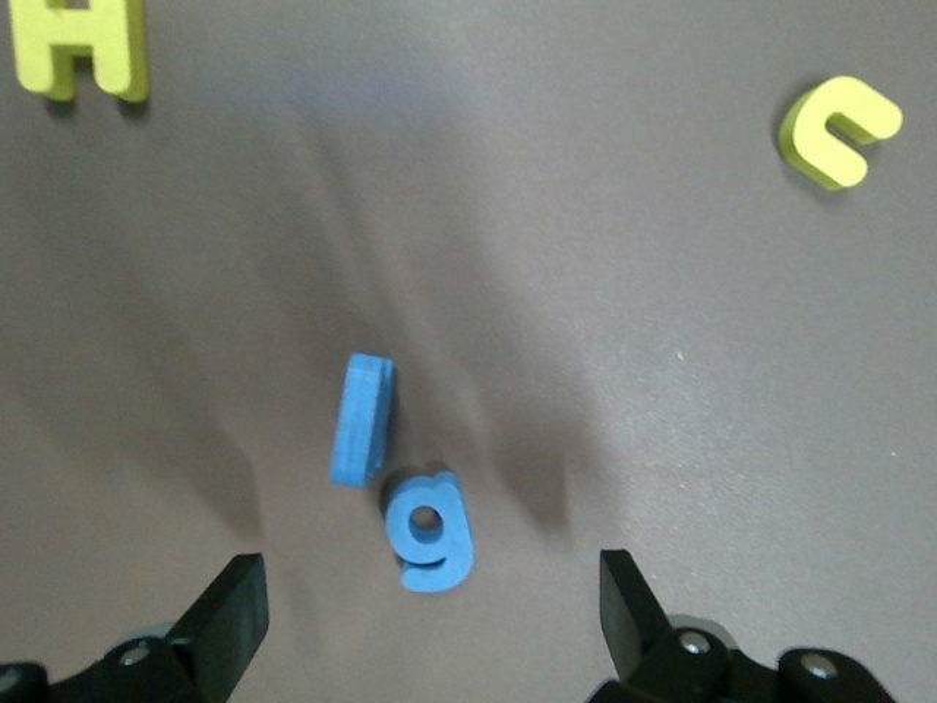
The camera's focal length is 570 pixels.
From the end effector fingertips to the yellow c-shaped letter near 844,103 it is 16.7 centimetres.
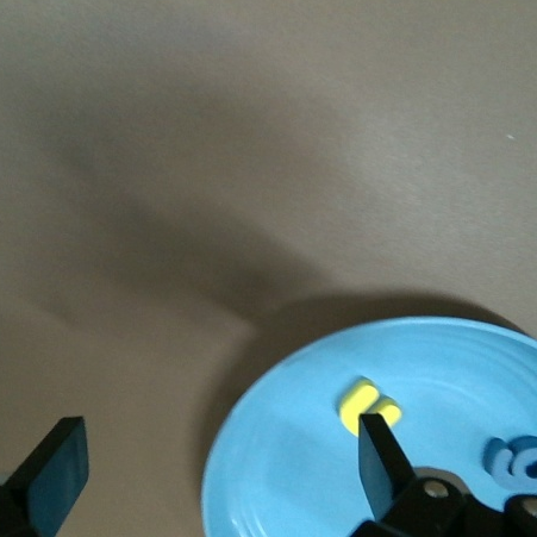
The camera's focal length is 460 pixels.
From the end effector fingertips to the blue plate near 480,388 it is 12.6 centimetres.
